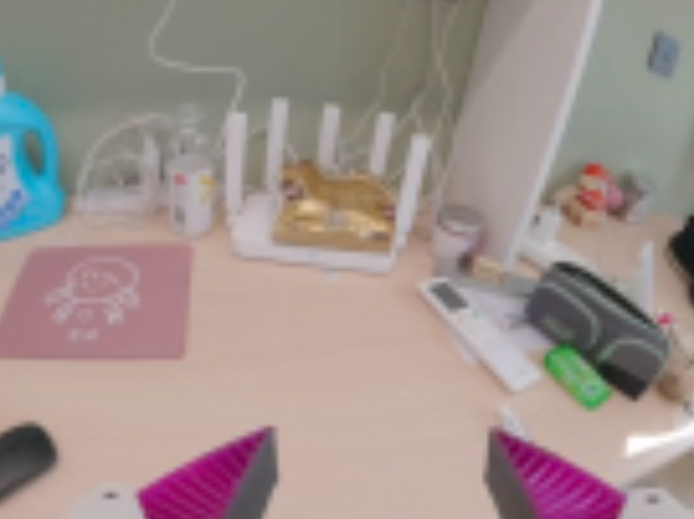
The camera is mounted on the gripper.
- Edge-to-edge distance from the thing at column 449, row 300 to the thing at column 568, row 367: 30 millimeters
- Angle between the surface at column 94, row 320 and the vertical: 90 deg
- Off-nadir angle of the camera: 55 deg
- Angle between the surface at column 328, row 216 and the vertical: 38 deg
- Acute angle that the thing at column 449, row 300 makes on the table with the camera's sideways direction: 60 deg
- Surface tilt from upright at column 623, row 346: 7 deg
